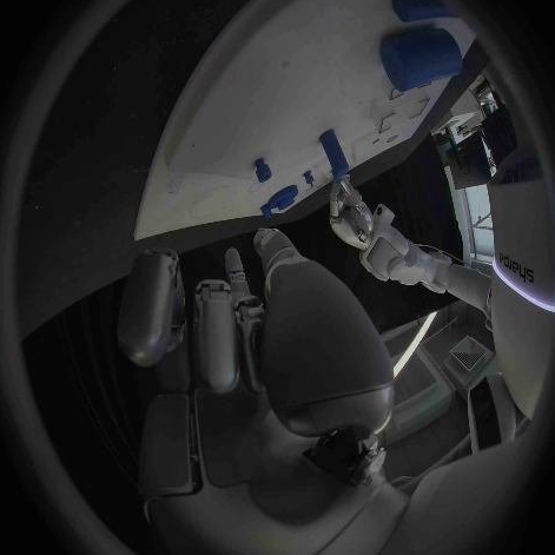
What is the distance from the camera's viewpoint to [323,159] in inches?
8.60

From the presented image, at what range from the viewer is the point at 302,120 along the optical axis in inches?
3.88

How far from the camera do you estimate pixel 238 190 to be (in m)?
0.190

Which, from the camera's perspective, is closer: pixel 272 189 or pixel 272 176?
pixel 272 176

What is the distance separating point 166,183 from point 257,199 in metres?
0.170

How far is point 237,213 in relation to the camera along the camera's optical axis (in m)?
0.271

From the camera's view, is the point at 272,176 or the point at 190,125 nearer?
the point at 190,125

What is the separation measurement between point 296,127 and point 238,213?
0.190 metres

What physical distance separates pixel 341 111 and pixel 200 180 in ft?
0.448

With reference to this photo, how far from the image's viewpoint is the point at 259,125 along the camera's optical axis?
87mm

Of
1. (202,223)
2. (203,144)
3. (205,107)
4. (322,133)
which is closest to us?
(205,107)

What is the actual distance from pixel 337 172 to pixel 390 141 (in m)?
0.222

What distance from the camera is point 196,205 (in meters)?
0.165

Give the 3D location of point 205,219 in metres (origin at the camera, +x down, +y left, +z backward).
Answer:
(-0.069, 0.108, -0.217)

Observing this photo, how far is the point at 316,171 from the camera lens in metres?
0.259

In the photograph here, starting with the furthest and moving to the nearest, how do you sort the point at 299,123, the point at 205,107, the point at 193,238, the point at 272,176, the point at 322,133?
the point at 193,238 → the point at 272,176 → the point at 322,133 → the point at 299,123 → the point at 205,107

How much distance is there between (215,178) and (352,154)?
24.4 cm

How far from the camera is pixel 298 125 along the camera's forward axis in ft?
0.336

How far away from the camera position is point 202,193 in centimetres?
15.1

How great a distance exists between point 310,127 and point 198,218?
170 millimetres

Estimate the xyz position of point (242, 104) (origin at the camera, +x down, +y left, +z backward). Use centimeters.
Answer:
(-7.5, 1.9, -6.4)

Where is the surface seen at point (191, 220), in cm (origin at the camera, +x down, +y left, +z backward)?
(-6.2, 11.8, -19.3)

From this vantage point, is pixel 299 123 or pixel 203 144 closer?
pixel 203 144
